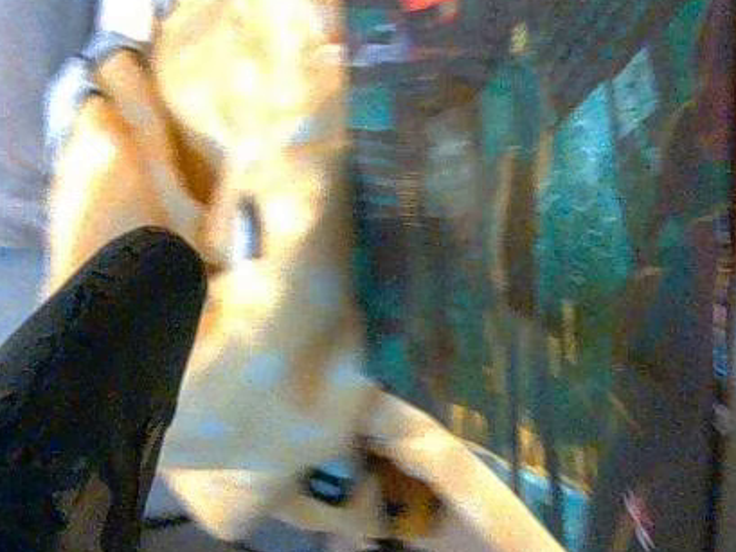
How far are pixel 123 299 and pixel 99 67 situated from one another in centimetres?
27.0

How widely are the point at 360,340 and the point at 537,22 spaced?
4.42 inches

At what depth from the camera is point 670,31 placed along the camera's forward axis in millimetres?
68

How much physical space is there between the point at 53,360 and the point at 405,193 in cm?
9.0

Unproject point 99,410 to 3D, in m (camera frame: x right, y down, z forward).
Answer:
(-0.026, 0.013, 0.073)

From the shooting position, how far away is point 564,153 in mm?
93

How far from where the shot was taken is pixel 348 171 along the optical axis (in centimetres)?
18.0

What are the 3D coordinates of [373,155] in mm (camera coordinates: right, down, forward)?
(1, -26, 157)

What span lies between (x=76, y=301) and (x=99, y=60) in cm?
27.9

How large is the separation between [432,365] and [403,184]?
3.8 cm

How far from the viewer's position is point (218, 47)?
0.809 ft

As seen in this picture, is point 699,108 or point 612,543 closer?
point 699,108

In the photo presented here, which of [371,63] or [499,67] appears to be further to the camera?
[371,63]

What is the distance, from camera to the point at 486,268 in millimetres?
123

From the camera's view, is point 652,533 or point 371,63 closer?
point 652,533

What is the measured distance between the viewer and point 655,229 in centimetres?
7.5

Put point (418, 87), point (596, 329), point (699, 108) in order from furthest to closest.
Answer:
point (418, 87) → point (596, 329) → point (699, 108)

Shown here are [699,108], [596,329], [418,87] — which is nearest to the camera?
[699,108]

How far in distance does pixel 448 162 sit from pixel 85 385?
78mm

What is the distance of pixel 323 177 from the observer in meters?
0.182

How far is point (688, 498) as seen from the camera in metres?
0.076

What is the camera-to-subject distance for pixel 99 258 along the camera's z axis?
0.090m

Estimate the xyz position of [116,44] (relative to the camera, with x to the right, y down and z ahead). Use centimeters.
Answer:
(-11.6, -10.7, 33.2)
